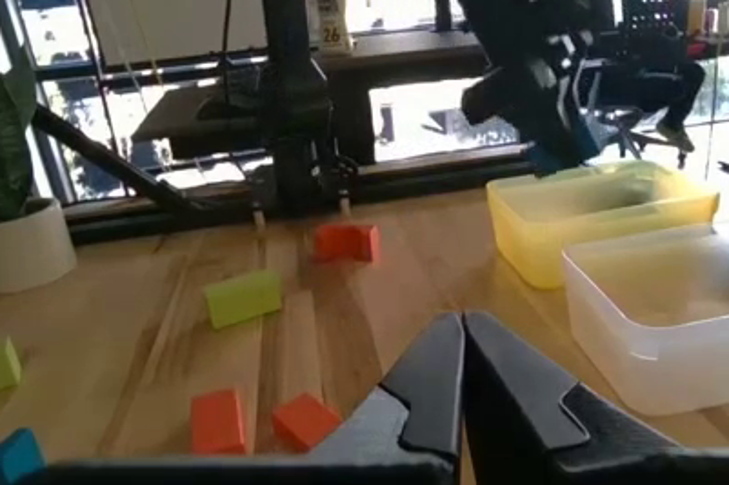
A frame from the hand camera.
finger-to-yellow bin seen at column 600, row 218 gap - 16 in
